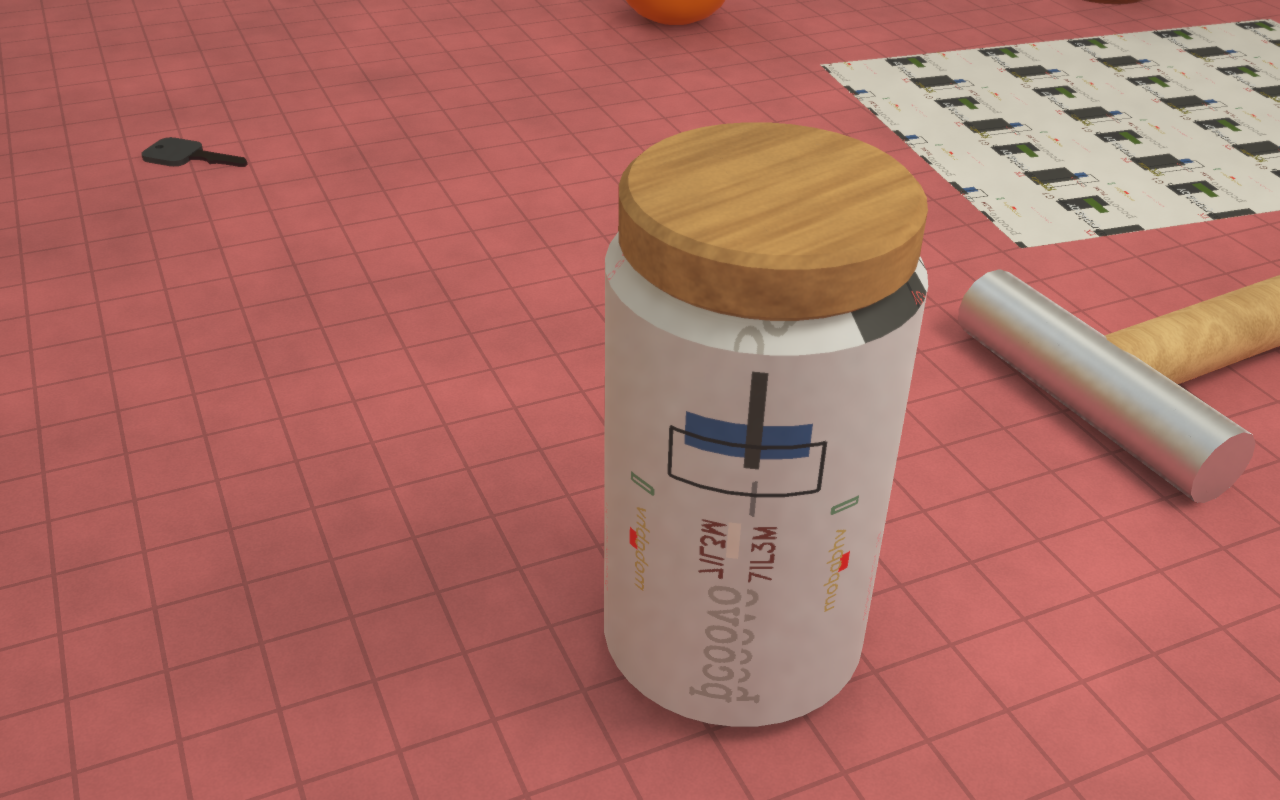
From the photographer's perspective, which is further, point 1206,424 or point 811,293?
point 1206,424

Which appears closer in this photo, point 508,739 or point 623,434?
point 623,434

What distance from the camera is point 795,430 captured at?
0.261 m

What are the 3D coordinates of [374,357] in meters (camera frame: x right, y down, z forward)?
(-0.096, -0.015, 0.455)

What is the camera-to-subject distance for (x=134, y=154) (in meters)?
0.584

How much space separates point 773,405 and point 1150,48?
570 mm

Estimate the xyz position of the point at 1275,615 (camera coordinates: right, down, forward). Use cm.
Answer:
(18.2, 6.2, 36.0)

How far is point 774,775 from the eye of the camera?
1.024ft

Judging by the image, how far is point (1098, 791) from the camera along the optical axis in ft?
1.018

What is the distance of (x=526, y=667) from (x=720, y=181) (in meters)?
0.147

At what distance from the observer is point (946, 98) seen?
65.5 cm

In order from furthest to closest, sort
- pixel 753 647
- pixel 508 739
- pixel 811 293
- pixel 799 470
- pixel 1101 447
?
pixel 1101 447 → pixel 508 739 → pixel 753 647 → pixel 799 470 → pixel 811 293

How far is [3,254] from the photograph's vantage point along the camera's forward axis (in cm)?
50.9

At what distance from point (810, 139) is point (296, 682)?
0.633 ft

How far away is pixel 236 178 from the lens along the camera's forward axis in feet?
1.860

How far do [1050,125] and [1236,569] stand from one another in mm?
319

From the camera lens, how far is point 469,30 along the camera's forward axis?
72.2cm
